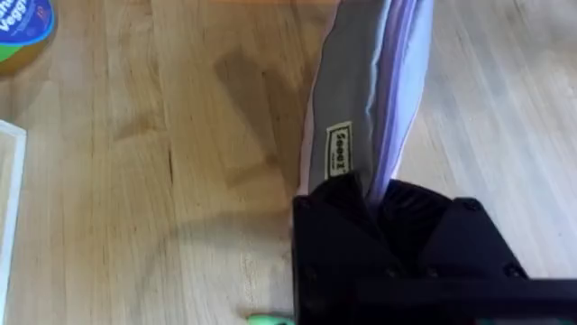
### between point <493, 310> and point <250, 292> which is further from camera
point <250, 292>

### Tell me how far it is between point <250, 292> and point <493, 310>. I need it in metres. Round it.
0.19 meters

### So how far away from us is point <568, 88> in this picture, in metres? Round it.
0.28 meters

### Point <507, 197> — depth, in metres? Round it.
0.26 meters

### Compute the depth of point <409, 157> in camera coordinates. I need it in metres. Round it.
0.27 meters

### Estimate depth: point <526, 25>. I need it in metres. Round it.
0.30 meters

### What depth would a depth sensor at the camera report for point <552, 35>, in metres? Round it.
0.30 meters

